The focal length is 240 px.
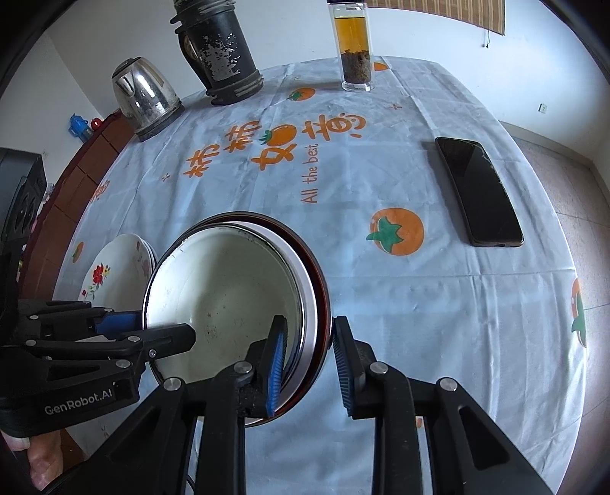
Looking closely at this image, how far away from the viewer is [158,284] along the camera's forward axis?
12.8 centimetres

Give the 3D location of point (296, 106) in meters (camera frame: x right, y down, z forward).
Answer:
(-0.019, -0.271, 0.344)

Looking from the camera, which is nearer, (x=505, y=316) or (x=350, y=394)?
(x=350, y=394)

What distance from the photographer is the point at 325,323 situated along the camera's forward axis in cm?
10.4

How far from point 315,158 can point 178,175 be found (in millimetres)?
226

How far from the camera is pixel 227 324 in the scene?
0.509 feet

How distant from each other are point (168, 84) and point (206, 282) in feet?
2.099

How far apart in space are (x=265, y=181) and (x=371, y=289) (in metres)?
0.178

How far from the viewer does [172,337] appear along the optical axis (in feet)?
0.393

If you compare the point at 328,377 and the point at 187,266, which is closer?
the point at 187,266

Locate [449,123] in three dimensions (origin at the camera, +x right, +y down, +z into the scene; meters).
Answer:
(0.220, -0.214, 0.265)

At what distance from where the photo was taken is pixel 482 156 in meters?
0.218

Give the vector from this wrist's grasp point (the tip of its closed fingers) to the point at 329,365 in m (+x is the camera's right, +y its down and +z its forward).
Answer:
(0.016, 0.044, 0.040)

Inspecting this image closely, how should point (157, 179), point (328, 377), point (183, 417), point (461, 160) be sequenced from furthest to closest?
point (157, 179)
point (461, 160)
point (328, 377)
point (183, 417)

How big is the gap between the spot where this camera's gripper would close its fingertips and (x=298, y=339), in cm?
3.0

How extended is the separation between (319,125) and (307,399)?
13.42 inches

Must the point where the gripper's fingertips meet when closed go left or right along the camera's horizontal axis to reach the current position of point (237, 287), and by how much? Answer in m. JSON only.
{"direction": "left", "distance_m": 0.049}

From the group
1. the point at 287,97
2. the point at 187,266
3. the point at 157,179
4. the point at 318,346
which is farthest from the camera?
the point at 287,97

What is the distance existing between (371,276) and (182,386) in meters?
0.166

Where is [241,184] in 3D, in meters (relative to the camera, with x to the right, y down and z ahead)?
(-0.082, -0.098, 0.276)

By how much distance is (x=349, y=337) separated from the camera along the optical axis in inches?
3.89

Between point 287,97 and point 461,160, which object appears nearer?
point 461,160

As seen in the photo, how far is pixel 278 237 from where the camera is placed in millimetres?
119

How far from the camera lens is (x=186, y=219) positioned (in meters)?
0.270

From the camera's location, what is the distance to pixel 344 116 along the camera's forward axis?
0.304 meters

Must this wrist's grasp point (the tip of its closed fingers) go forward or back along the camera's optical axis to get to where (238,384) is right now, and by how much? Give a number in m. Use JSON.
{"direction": "back", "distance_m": 0.060}

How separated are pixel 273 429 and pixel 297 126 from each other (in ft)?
1.237
